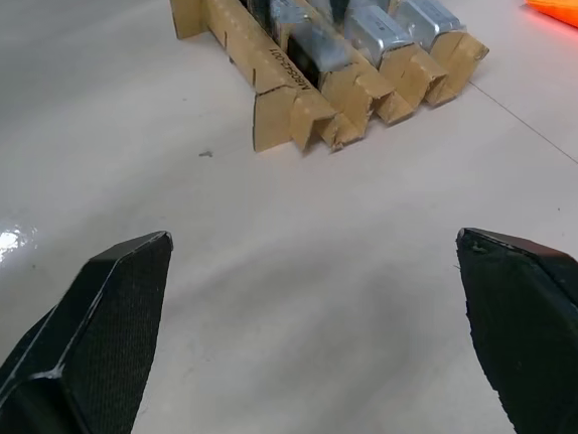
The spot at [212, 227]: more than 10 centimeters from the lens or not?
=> Yes
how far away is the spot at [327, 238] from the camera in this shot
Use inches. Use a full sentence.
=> The depth of the spot at [327, 238] is 8.9 inches.
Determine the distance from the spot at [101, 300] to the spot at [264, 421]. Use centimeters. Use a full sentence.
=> A straight line from the spot at [101, 300] to the spot at [264, 421] would be 13.2 centimeters long.
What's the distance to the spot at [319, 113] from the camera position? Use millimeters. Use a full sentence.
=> Seen from the camera, the spot at [319, 113] lies at a depth of 236 millimeters.
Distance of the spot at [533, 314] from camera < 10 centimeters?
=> Yes
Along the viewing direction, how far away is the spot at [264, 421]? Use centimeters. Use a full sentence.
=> The range from the camera to the spot at [264, 421] is 17.1 centimeters.
